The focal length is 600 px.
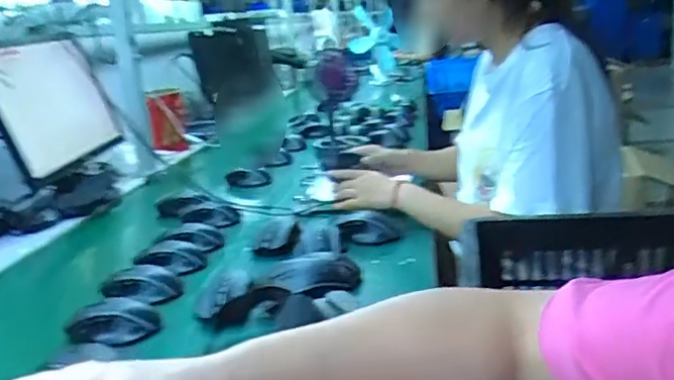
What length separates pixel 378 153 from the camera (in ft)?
3.678

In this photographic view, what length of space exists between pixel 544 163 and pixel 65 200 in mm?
930

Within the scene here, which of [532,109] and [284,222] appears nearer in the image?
[532,109]

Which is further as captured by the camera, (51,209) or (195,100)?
(195,100)

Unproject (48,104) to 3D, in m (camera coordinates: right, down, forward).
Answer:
(-0.658, -0.195, 1.373)

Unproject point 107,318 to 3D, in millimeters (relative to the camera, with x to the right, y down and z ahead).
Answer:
(-271, 152, 709)

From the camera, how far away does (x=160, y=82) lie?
2153 mm

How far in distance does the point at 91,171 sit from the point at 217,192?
45.5 centimetres

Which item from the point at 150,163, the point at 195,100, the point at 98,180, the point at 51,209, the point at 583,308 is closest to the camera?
the point at 583,308

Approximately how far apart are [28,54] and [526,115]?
1.025 metres

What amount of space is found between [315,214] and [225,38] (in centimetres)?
165.3

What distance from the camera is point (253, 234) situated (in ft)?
3.137

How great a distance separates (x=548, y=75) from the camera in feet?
2.732

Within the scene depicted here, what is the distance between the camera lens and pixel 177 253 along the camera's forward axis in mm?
917

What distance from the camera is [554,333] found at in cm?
34.3

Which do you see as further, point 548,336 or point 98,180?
point 98,180

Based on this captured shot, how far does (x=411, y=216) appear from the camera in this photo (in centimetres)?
97.5

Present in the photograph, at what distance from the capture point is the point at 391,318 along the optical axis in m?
0.381

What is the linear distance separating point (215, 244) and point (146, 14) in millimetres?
1998

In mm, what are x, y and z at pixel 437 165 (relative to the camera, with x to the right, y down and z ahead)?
(199, -49, 1195)

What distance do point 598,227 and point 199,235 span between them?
58.6 cm

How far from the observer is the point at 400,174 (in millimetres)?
1117

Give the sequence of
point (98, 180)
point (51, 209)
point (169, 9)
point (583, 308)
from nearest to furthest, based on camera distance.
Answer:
point (583, 308) → point (51, 209) → point (98, 180) → point (169, 9)
